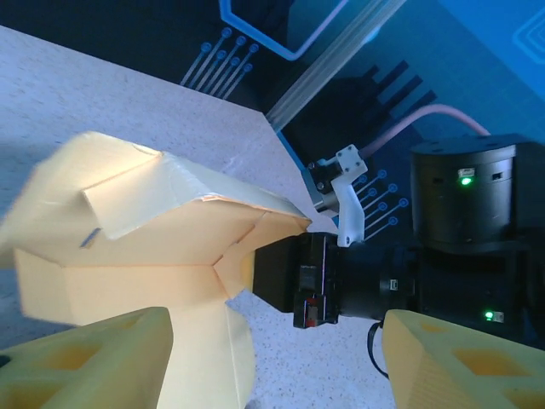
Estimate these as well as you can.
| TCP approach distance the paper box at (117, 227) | 6.2 cm. |
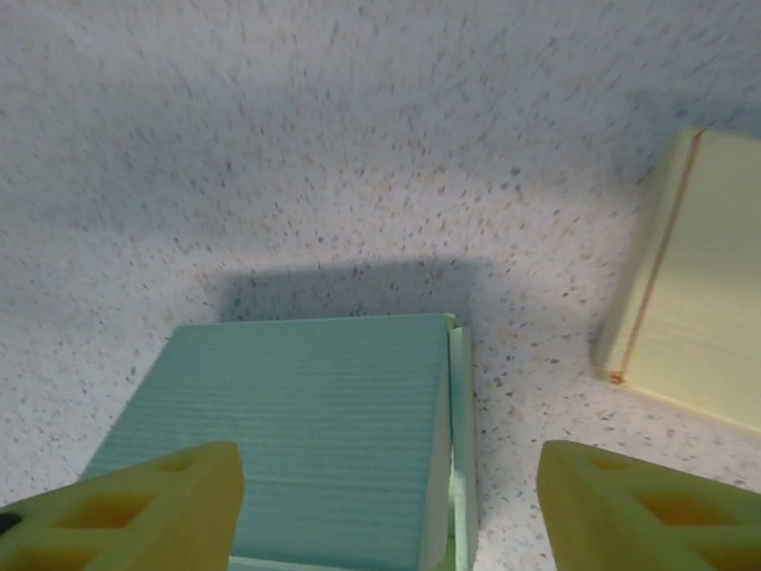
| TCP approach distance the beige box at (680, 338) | 7.7 cm. |
